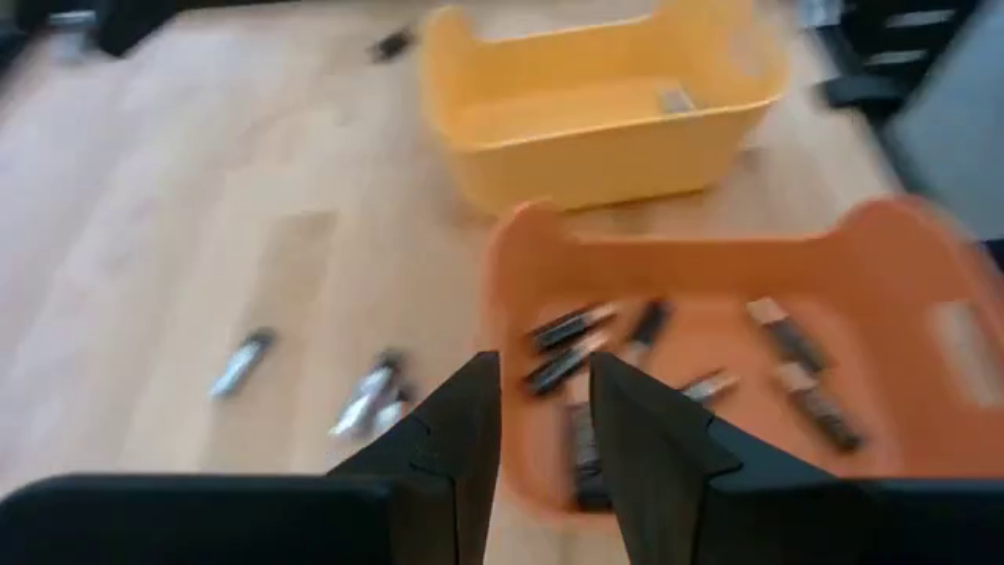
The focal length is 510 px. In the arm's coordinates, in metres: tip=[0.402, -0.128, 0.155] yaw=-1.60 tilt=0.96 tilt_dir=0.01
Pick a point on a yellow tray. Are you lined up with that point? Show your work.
Yellow tray: at (622, 127)
Spot straight below the gripper: (550, 515)
Error right in the picture: about 0.047 m
Error up in the picture: about 0.175 m
Picture right, in the arm's axes = (cos(yaw), sin(yaw)) = (cos(-1.60), sin(-1.60)) = (-0.029, -1.000)
Picture up, in the arm's axes = (-sin(yaw), cos(yaw)) = (1.000, -0.029)
Move = error right * picture right + error up * picture up = 0.047 * (-0.029, -1.000) + 0.175 * (1.000, -0.029) = (0.174, -0.052) m
Goal = tip + move = (0.402, -0.128) + (0.174, -0.052) = (0.576, -0.180) m
Length of the move = sqrt(0.174^2 + (-0.052)^2) = 0.182 m
Lined up (within 0.02 m)? 0.182 >= 0.02, so no
